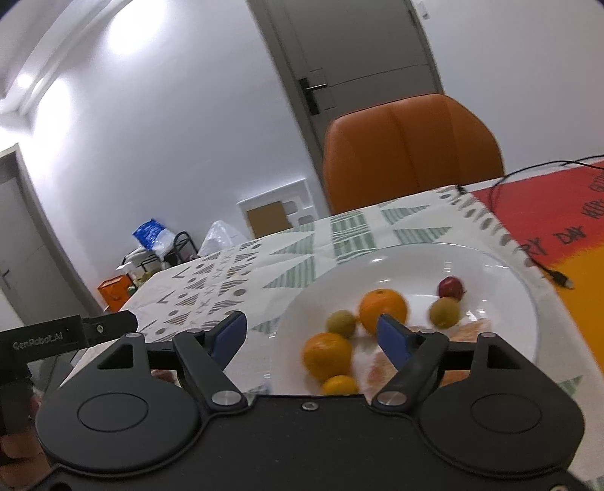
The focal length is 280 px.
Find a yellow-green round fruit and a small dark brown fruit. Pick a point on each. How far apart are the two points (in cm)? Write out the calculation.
Yellow-green round fruit: at (340, 323), depth ≈ 22.9 cm
Small dark brown fruit: at (449, 287), depth ≈ 21.0 cm
Offset across the image ≈ 9.4 cm
Depth offset = 22.9 - 21.0 = 1.9 cm
Straight-line distance = √(offset across the image² + depth offset²) = √(9.4² + 1.9²) = 9.6 cm
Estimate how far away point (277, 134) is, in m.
1.548
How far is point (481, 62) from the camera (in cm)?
81.8
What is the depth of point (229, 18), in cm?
120.0
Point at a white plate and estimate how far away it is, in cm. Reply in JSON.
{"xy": [498, 295], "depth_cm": 18.3}
